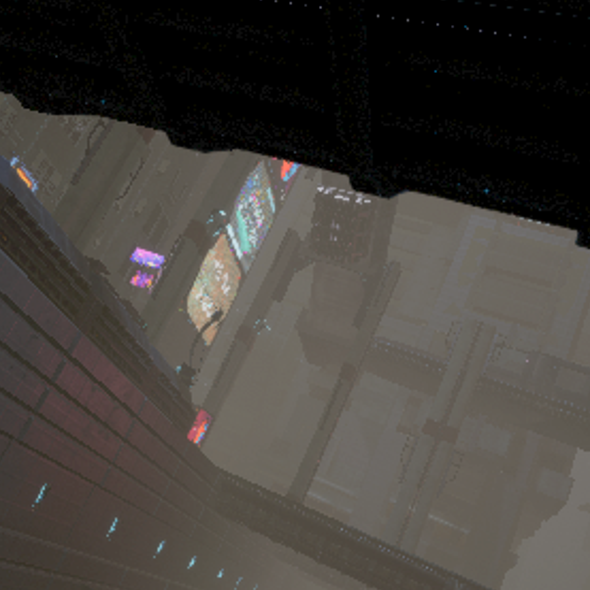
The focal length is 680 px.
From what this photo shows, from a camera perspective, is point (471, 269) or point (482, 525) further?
point (471, 269)

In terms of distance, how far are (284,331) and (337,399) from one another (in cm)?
3404

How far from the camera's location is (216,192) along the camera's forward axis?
35.4 metres

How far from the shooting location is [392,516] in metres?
44.2

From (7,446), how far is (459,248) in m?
57.0

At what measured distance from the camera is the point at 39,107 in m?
5.04

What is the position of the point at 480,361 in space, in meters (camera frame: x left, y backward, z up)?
(-12.52, -48.41, -4.68)

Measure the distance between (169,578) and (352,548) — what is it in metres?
9.56

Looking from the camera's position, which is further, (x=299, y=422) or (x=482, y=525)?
(x=299, y=422)

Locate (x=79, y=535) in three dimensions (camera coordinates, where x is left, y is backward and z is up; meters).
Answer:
(7.77, -23.45, -8.72)

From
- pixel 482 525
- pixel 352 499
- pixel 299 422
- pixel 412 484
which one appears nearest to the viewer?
pixel 412 484

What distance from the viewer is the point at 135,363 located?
81.3 ft

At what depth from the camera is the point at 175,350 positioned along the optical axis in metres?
49.9

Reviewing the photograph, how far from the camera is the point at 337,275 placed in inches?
1961

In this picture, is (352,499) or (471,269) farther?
(471,269)

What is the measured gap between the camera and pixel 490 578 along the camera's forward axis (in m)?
54.9

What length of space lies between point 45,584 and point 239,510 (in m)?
14.8

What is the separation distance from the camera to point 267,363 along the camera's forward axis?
75.6m

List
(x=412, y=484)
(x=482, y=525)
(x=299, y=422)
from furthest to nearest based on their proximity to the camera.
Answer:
(x=299, y=422)
(x=482, y=525)
(x=412, y=484)

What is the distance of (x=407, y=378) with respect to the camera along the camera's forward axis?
175 ft

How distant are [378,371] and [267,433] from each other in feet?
79.0

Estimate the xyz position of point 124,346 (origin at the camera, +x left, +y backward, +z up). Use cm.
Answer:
(602, -2339, -184)

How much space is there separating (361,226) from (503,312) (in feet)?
83.8
